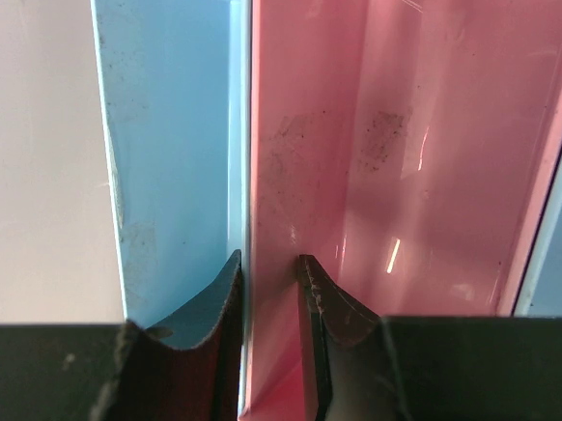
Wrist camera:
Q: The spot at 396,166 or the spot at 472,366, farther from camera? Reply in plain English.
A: In this photo, of the spot at 396,166 and the spot at 472,366, the more distant one is the spot at 396,166.
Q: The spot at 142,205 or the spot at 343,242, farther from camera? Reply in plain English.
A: In this photo, of the spot at 142,205 and the spot at 343,242, the more distant one is the spot at 343,242.
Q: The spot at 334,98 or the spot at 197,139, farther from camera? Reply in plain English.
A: In this photo, of the spot at 334,98 and the spot at 197,139, the more distant one is the spot at 197,139.
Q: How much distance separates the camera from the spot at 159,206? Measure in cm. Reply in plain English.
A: Relative to the camera, the spot at 159,206 sits at a depth of 16.2 centimetres.
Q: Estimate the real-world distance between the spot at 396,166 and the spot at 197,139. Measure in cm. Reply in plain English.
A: The segment joining the spot at 396,166 and the spot at 197,139 has a length of 9.0 centimetres.
